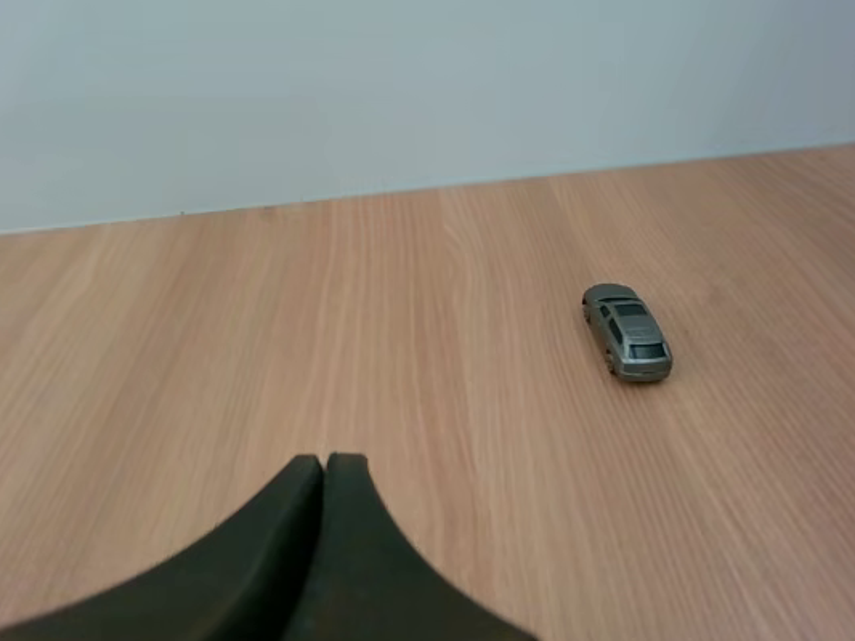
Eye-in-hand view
In the real world, how wide is the small grey toy car @ (637, 353)? Tell me briefly.

Best guess: 1.0 inches.

